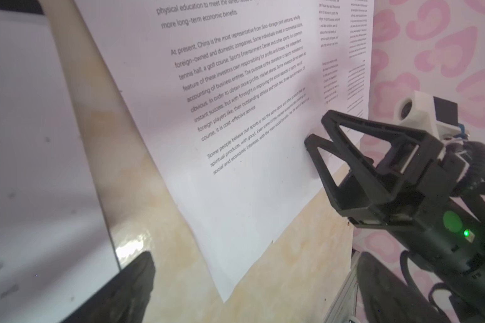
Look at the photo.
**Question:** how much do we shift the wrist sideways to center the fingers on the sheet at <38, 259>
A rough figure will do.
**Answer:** For the fingers to line up with the sheet at <38, 259>, the hand should shift 9 centimetres left.

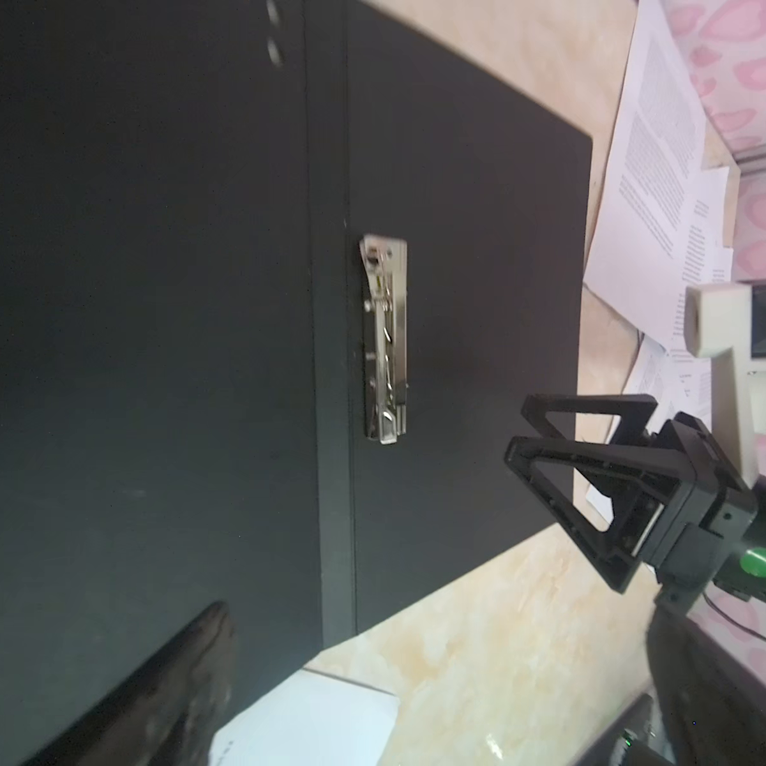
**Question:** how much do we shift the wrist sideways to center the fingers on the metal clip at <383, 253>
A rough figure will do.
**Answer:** For the fingers to line up with the metal clip at <383, 253>, the hand should shift 3 centimetres left.

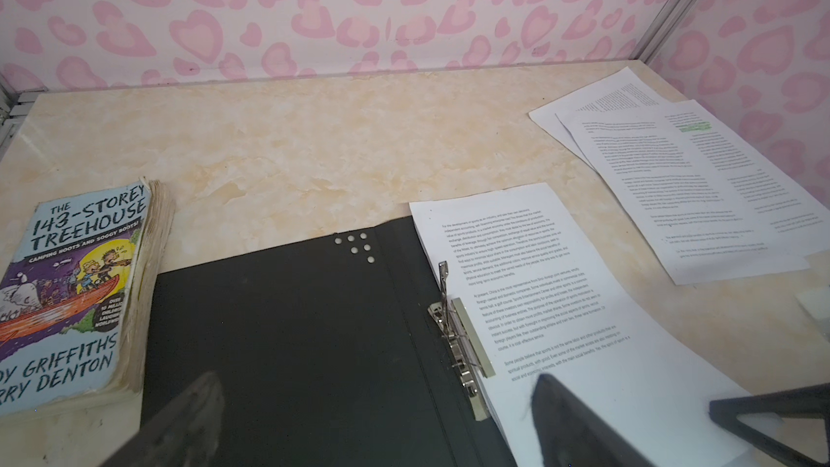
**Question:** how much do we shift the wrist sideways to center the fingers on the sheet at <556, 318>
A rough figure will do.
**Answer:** For the fingers to line up with the sheet at <556, 318>, the hand should shift 19 centimetres right.

